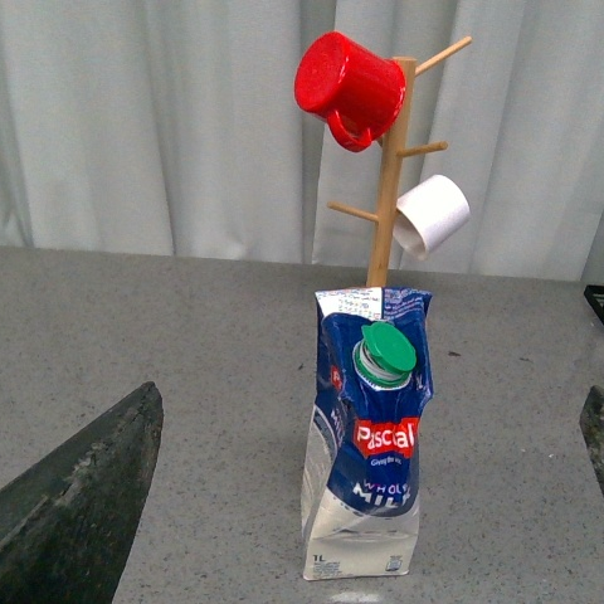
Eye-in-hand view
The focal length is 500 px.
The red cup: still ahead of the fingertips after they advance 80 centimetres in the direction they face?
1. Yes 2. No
2
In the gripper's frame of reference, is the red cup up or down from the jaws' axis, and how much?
up by 2.0 centimetres
